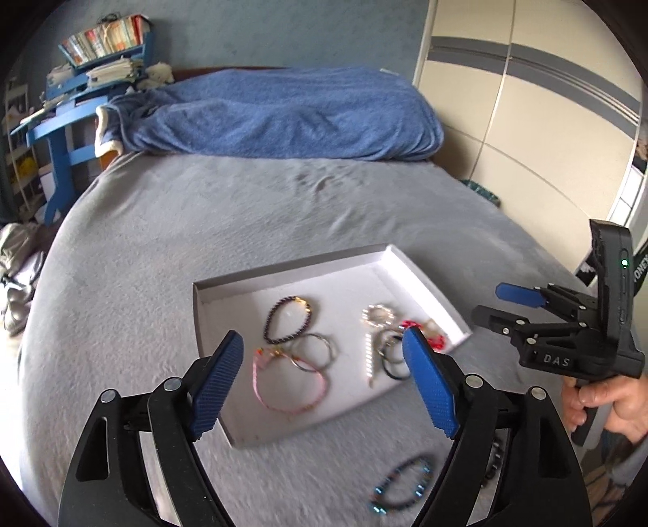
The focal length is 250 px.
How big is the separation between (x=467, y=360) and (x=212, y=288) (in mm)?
337

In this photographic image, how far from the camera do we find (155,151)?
64.1cm

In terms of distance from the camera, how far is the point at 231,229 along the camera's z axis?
414 millimetres

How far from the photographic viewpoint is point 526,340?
0.126m

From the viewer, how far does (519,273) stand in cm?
44.9

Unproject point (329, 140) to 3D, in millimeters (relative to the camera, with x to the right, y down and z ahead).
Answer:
(17, -461, 824)

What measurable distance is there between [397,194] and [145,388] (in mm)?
680

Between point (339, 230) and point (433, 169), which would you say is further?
point (433, 169)

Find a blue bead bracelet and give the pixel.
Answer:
[400, 482]

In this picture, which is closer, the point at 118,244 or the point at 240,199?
the point at 118,244

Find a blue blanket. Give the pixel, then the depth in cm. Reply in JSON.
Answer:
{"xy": [283, 113], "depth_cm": 75.6}

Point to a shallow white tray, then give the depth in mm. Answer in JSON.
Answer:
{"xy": [421, 279], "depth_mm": 339}

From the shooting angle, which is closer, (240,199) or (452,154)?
(240,199)

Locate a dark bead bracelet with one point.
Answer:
[288, 320]

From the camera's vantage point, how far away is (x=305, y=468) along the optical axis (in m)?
0.167

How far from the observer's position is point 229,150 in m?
0.739

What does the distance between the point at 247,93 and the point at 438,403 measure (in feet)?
3.667

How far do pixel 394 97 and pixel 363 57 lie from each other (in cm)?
91.7

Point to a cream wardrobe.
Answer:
(526, 101)

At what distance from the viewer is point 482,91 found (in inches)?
40.52

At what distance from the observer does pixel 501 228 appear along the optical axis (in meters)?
0.608

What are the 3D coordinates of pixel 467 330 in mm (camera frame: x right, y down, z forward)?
(179, 78, 270)

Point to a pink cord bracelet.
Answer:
(287,384)
